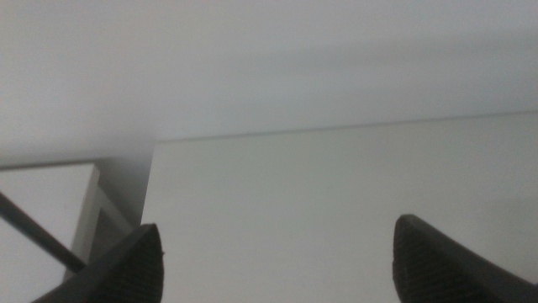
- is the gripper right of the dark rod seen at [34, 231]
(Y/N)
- Y
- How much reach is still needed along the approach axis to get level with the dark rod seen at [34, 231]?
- About 10.3in
